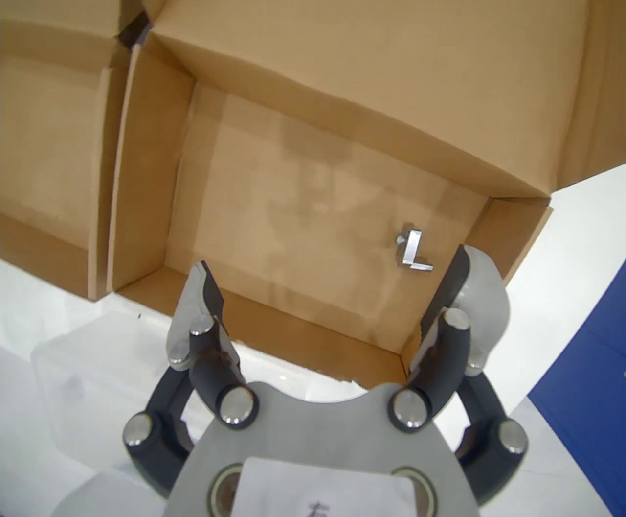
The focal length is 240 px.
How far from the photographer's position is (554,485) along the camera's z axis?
1.399m

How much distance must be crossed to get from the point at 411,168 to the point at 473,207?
7.1 centimetres

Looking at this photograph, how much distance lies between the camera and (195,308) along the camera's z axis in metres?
0.094

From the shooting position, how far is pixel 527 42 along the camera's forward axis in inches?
6.00

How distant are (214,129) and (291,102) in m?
0.086

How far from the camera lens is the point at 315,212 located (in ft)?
0.773

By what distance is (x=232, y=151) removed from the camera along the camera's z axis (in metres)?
0.222

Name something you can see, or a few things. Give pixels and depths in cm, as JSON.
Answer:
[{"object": "small L-shaped metal bracket", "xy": [413, 251], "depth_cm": 21.8}]

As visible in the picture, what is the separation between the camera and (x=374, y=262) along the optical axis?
0.813ft

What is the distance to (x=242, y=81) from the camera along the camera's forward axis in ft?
0.570

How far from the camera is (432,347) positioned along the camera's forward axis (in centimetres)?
7.6

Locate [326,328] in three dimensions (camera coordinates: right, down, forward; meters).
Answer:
(0.006, 0.093, 0.273)

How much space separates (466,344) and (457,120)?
14.5 cm

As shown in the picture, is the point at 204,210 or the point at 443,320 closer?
the point at 443,320

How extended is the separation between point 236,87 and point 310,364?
256mm

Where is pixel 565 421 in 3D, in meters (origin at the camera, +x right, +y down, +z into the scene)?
(0.715, 0.518, 0.632)

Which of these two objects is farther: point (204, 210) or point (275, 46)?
point (204, 210)
